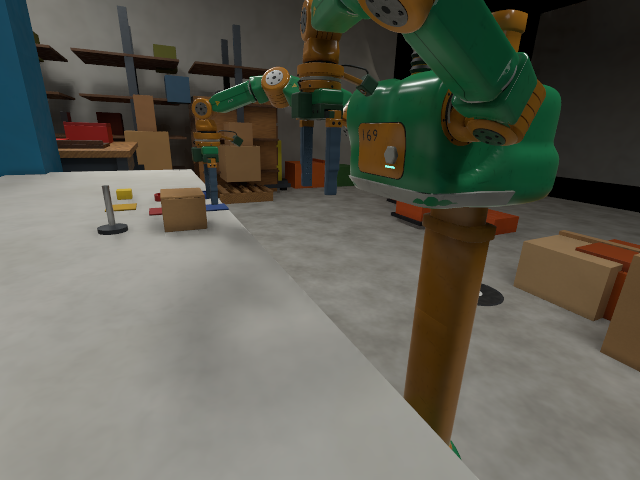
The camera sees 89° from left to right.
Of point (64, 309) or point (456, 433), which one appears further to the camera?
point (456, 433)

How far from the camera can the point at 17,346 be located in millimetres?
415

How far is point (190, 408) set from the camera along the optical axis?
0.33m

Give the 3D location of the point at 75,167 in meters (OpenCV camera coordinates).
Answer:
(-1.742, -0.517, 2.334)

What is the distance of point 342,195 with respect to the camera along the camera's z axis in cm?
550.3

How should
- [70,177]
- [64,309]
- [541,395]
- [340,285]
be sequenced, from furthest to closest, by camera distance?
[340,285] → [70,177] → [541,395] → [64,309]

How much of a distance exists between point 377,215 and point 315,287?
88.12 inches

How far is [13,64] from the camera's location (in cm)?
165.0

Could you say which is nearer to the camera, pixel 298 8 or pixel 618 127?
pixel 298 8

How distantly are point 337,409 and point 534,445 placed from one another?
120.2cm

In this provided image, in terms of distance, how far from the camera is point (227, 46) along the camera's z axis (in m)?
5.41

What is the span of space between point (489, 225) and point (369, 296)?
1.51m

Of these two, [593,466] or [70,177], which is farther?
[70,177]

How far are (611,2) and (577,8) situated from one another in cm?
74.0

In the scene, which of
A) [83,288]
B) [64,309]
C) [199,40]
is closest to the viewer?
[64,309]

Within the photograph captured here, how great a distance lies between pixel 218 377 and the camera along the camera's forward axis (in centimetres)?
37.3

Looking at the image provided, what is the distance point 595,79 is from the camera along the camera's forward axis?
8087 mm

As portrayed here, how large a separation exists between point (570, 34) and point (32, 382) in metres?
11.88

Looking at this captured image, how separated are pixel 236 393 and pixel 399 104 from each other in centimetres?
45.9

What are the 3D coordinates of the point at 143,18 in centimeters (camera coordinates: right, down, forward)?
(-278.5, -349.5, 516.8)

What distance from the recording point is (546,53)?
900.2 centimetres

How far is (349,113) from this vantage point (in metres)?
0.64

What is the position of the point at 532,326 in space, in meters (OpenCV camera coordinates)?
(1.196, 0.487, 1.844)
